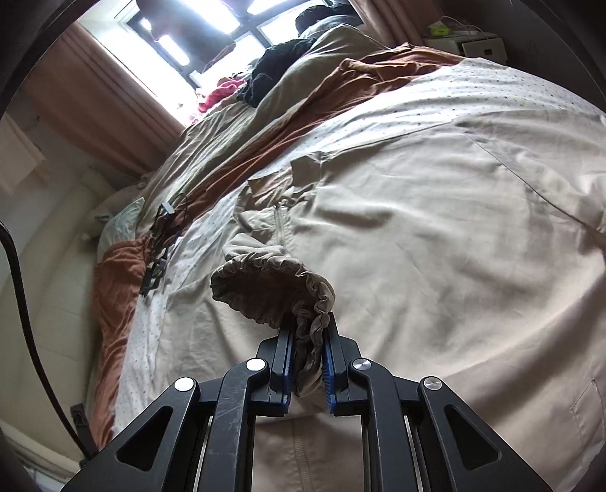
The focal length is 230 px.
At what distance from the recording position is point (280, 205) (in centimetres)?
39.3

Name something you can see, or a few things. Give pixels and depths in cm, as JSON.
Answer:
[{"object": "gathered cuff", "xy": [273, 295], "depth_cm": 12.3}, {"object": "beige jacket", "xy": [436, 235], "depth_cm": 19.8}]

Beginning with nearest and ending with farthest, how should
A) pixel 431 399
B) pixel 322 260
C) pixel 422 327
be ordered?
pixel 431 399 < pixel 422 327 < pixel 322 260

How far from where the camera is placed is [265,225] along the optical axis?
0.37 meters

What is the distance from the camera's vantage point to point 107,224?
85.3 cm

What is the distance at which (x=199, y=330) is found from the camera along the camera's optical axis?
0.32 m

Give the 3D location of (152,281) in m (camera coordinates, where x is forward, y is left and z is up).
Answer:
(0.581, 0.451, -0.057)

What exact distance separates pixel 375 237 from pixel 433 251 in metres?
0.07

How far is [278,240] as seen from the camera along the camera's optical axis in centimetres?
34.2

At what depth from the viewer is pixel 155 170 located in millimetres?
1221

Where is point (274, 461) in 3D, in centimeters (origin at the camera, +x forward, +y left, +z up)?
(15.5, 2.8, -18.1)

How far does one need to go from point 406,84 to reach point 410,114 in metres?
0.18

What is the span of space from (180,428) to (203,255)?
0.46m

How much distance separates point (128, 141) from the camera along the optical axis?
1.01 metres

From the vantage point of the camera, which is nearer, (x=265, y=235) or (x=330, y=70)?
(x=265, y=235)

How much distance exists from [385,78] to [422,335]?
638 mm

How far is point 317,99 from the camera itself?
549 mm
